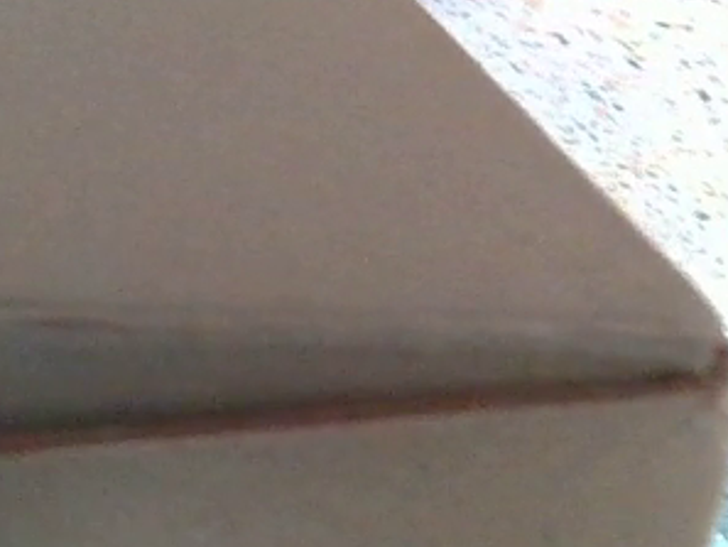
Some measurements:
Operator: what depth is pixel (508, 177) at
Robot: The depth is 55 mm.
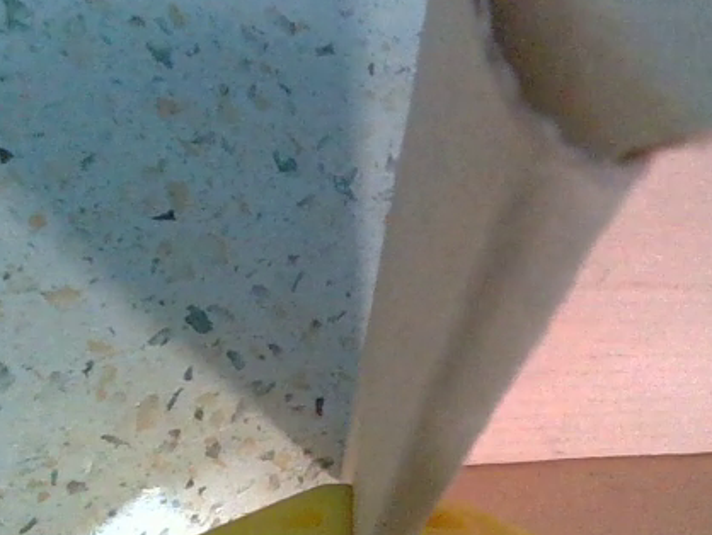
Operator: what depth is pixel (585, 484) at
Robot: The depth is 135 mm.
